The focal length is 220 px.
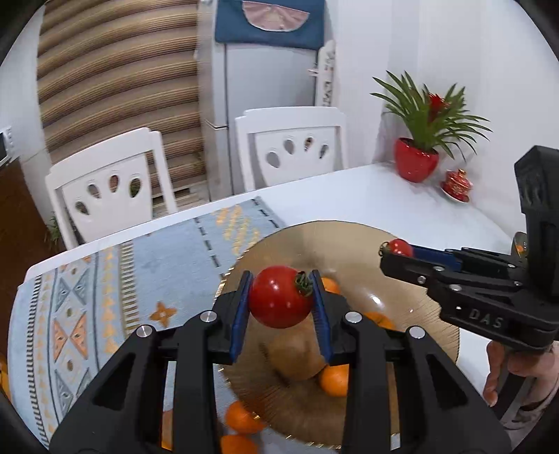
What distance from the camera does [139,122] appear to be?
3.803 ft

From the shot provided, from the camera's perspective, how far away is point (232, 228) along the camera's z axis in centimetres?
38.9

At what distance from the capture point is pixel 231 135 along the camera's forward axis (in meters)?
0.949

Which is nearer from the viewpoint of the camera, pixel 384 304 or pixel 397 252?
pixel 397 252

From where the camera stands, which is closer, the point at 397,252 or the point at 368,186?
the point at 397,252

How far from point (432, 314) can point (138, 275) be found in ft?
1.414

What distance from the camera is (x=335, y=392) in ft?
0.526

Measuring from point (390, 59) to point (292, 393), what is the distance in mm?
798

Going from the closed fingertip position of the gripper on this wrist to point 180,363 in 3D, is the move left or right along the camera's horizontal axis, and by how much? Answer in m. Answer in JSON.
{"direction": "left", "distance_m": 0.031}

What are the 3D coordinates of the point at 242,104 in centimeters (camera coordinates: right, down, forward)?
(-17.0, -55.3, 87.5)

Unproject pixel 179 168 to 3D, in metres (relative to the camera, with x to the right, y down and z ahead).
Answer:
(-0.778, -0.435, 1.516)

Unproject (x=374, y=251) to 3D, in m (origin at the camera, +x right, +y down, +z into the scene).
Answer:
(0.135, 0.039, 0.285)

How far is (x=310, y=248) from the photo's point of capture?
0.296m

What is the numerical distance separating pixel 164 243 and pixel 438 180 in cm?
85.3

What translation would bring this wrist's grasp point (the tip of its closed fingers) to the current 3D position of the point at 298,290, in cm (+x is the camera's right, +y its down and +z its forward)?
(0.9, -0.4, -3.4)

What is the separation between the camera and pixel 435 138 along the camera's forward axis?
0.431 m

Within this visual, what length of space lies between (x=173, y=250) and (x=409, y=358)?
14.38 inches

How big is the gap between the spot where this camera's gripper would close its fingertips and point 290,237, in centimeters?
15.2

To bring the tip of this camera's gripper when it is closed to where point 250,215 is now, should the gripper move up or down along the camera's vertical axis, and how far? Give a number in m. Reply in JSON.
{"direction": "up", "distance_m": 0.052}

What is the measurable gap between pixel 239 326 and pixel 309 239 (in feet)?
0.731

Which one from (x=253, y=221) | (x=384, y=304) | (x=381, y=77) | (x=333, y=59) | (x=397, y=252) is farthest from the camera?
(x=333, y=59)

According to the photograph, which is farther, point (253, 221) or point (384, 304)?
point (253, 221)

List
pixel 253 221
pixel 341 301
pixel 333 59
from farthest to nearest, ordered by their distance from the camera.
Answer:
1. pixel 333 59
2. pixel 253 221
3. pixel 341 301

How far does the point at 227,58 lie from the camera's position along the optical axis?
708 millimetres

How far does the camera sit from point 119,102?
3.232 feet

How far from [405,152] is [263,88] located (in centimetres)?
69.7

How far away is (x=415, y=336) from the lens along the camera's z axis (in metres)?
0.061
